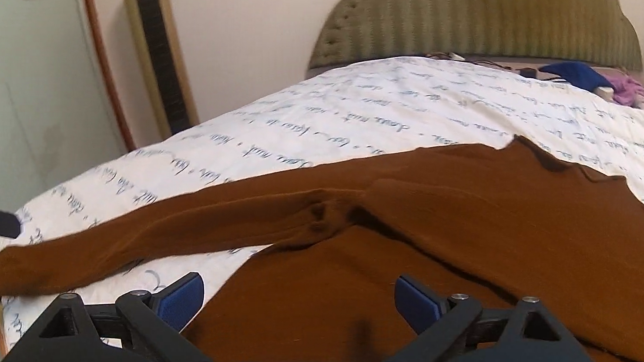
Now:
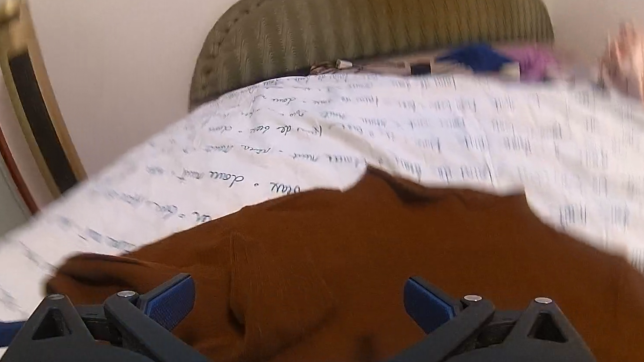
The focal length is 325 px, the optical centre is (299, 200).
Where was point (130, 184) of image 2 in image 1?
[291, 116]
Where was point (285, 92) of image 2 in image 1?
[421, 69]
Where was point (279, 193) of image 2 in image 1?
[443, 143]
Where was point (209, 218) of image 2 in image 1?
[384, 151]
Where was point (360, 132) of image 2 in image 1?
[500, 111]
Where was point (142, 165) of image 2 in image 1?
[297, 104]
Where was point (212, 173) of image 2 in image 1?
[378, 120]
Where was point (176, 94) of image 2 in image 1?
[298, 57]
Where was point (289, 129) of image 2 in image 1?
[438, 97]
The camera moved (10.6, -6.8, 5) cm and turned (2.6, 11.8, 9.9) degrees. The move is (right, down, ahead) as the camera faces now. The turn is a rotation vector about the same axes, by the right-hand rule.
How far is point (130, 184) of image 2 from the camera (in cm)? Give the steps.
In image 1: (291, 116)
Lens distortion: too large to triangulate
Depth: about 40.0 cm
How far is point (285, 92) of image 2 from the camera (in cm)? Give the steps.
In image 1: (421, 69)
Lens distortion: too large to triangulate
Depth: about 61.2 cm
